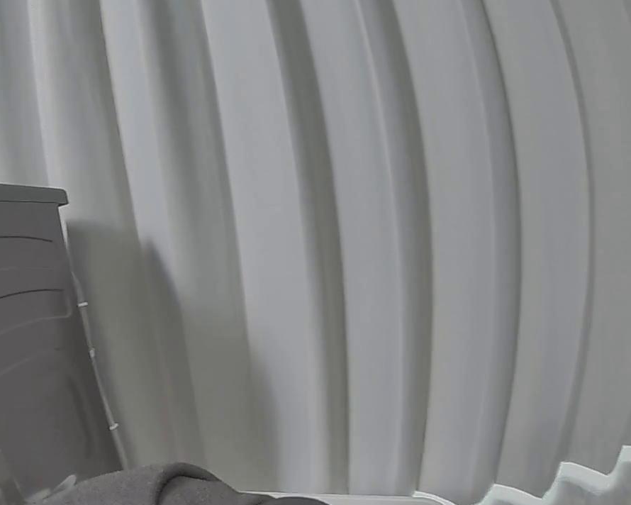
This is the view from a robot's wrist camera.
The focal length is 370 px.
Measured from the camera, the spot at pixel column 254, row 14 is 68.5 cm away.
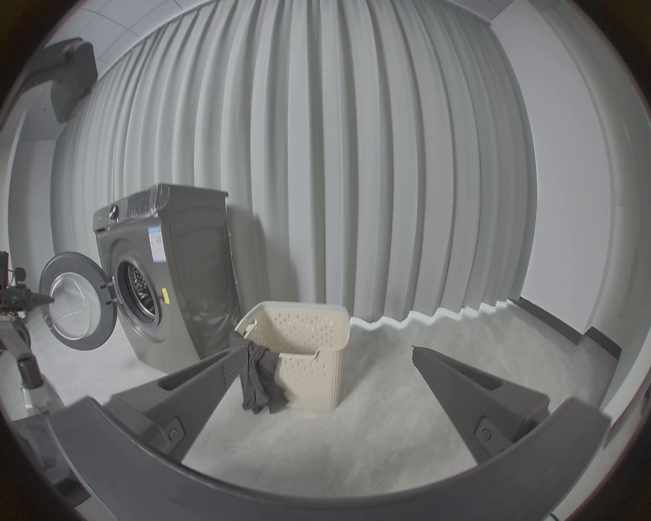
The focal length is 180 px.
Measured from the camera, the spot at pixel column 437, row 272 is 101.7 cm away.
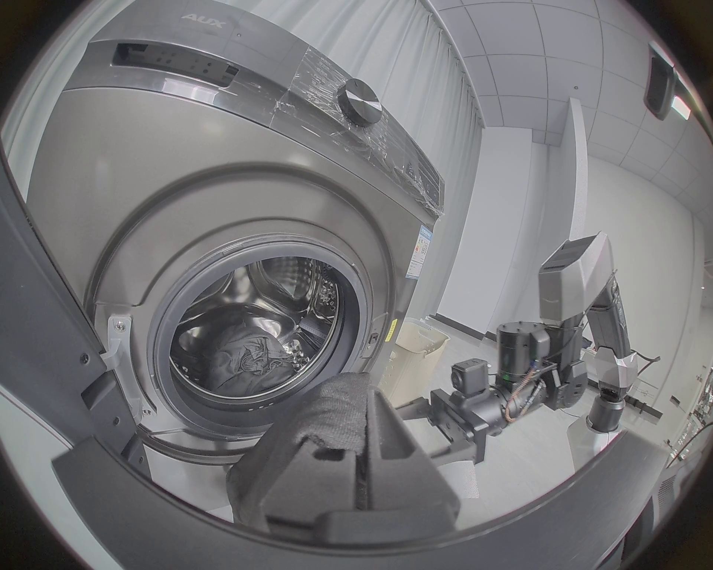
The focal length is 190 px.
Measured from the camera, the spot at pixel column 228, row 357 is 39.5 cm away.
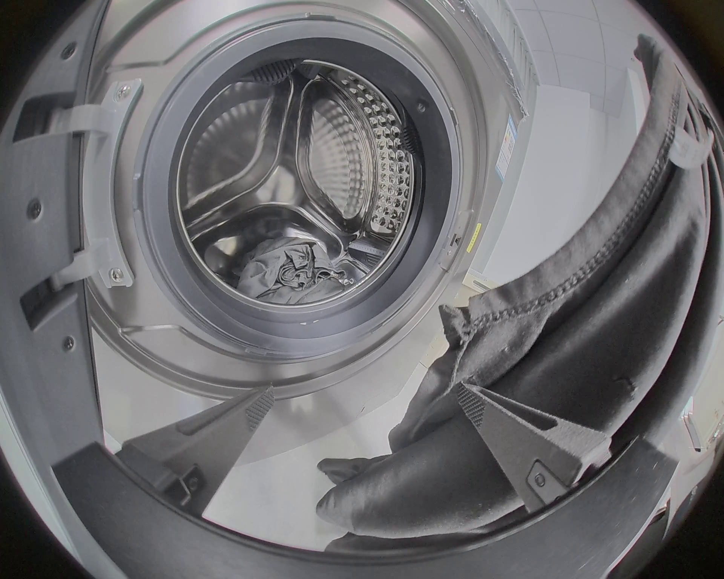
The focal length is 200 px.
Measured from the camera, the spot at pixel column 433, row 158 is 21.7 cm away.
